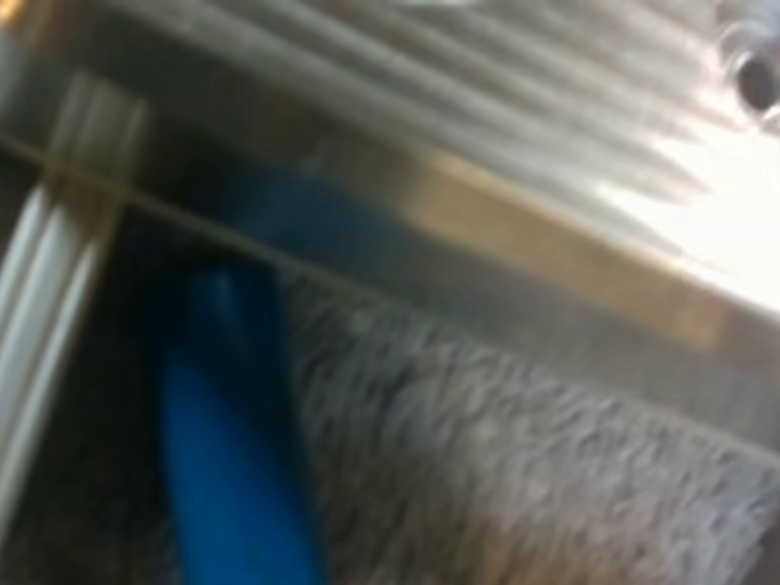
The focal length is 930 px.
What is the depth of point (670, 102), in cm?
7.8
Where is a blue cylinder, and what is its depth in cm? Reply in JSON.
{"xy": [242, 568], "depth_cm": 11.0}
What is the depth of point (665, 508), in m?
0.15
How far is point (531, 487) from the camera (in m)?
0.14
